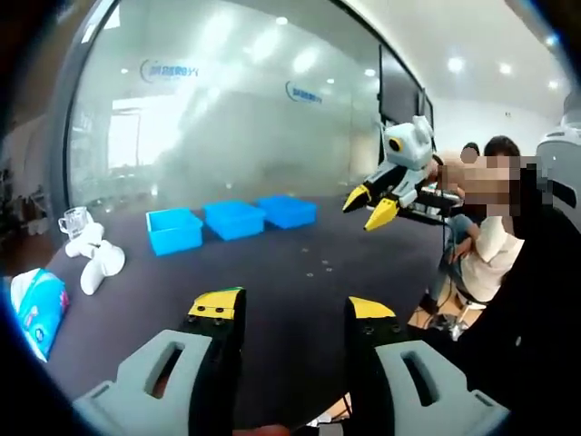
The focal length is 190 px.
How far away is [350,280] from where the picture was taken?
29.1cm

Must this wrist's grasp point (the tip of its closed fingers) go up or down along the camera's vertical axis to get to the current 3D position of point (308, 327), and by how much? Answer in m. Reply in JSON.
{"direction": "down", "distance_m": 0.086}

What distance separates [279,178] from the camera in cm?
88.6

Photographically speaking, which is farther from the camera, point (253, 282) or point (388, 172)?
point (388, 172)

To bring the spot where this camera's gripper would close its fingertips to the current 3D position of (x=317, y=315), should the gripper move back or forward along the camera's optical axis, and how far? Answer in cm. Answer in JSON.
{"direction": "forward", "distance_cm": 8.9}

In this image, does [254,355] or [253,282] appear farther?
[253,282]

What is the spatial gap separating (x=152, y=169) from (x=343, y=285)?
2.203 feet

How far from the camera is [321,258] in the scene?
0.36 m

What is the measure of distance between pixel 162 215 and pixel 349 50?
4.811 feet

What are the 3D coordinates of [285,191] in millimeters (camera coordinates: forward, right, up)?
(929, -50, 89)

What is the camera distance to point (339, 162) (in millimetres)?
1140

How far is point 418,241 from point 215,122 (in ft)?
2.57

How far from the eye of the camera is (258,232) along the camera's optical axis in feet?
1.53

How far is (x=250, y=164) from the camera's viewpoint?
2.540ft

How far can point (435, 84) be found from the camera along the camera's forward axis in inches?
75.93

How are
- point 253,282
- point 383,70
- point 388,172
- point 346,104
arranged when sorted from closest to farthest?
point 253,282 → point 388,172 → point 383,70 → point 346,104

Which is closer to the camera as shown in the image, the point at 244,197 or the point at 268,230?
the point at 268,230

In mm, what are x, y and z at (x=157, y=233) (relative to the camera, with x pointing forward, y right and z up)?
(295, -263, -46)

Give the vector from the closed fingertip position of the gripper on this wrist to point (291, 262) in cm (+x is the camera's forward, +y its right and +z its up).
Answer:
(22.1, -0.5, -4.6)

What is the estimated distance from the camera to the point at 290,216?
511 millimetres

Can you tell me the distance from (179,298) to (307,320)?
175mm

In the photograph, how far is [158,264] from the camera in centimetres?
27.6

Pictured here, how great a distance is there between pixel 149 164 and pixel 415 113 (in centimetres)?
140.5

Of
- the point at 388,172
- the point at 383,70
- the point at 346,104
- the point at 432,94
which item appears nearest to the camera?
the point at 388,172

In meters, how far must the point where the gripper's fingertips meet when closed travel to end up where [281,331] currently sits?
0.11

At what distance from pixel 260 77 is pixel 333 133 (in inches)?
21.18

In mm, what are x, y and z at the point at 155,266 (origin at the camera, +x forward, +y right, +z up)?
(269, -253, -103)
